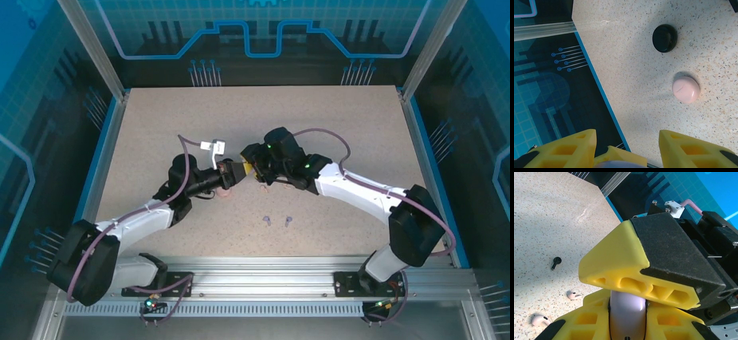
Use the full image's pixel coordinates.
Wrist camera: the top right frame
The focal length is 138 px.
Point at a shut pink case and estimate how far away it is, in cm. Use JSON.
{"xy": [685, 89], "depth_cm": 23.4}
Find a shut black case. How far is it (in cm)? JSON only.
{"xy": [664, 37], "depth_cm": 23.5}
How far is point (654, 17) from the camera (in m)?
0.261
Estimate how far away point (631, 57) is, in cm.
36.4
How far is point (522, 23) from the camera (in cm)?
57.4
